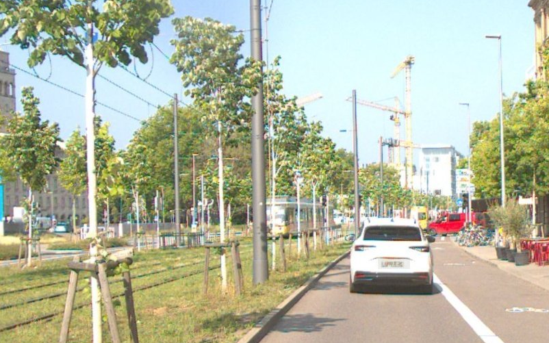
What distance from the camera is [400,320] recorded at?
56.7ft

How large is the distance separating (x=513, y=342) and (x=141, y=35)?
20.3ft

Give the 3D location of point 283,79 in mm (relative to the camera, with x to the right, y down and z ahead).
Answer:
(286, -2458, 31313)

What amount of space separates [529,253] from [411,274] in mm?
15248

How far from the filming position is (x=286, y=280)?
2639cm

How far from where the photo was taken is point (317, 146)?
50.8 metres

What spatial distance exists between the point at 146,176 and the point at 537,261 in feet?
99.3

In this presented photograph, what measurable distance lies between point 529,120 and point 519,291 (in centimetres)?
1812

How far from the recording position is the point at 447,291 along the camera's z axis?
2391cm

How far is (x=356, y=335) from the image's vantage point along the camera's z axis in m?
14.8

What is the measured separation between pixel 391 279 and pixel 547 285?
15.5 ft

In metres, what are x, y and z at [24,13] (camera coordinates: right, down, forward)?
(-2.42, -1.47, 11.20)

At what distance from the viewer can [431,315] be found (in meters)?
18.2

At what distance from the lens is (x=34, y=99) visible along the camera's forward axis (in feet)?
138

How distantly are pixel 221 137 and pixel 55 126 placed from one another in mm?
22571

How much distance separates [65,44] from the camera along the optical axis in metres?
11.2

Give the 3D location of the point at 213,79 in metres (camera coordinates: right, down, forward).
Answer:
(-1.15, -1.68, 21.67)

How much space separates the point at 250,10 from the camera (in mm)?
26496
